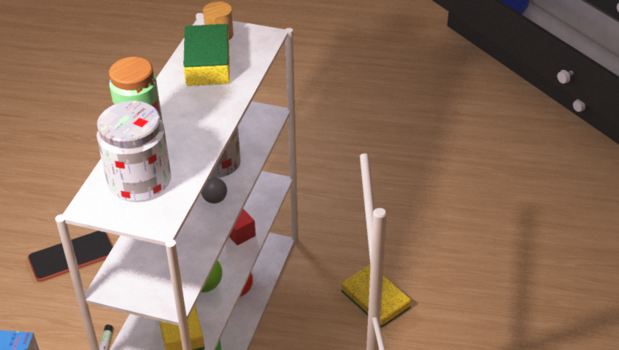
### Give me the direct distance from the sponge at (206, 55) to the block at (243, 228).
0.33 m

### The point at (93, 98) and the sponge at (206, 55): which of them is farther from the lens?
The point at (93, 98)

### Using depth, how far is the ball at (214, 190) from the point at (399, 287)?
0.49 m

